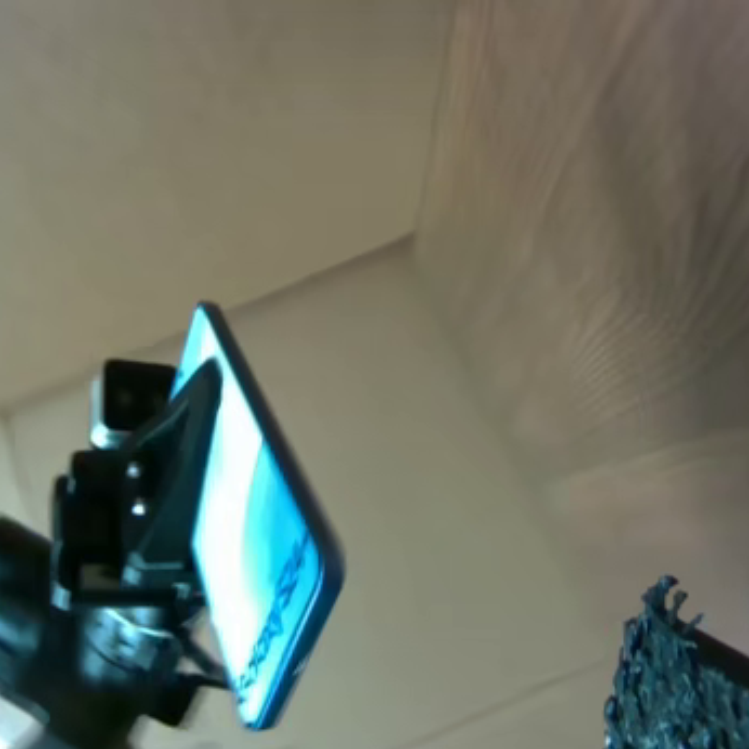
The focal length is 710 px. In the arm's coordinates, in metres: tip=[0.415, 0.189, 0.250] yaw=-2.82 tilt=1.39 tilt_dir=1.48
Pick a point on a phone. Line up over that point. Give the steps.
Phone: pixel (265, 550)
Going straight down, the gripper lands: right of the image
Offset right in the image ≈ 0.009 m, ignoring height (the point only appears left of the landing spot because of the viewpoint)
Offset up in the image ≈ -0.119 m
Image right, in the arm's axes = (cos(yaw), sin(yaw)) = (cos(-2.82), sin(-2.82)) = (-0.949, -0.316)
Image up, in the arm's axes = (-sin(yaw), cos(yaw)) = (0.316, -0.949)
Move = offset right · image right + offset up · image up = 0.009 · (-0.949, -0.316) + (-0.119) · (0.316, -0.949) = (-0.046, 0.110) m
Goal = tip + move = (0.415, 0.189) + (-0.046, 0.110) = (0.369, 0.299) m
Distance to move = √((-0.046)² + 0.110²) = 0.119 m
Lined up before moving (within 0.02 m)? 0.119 ≥ 0.02, so no
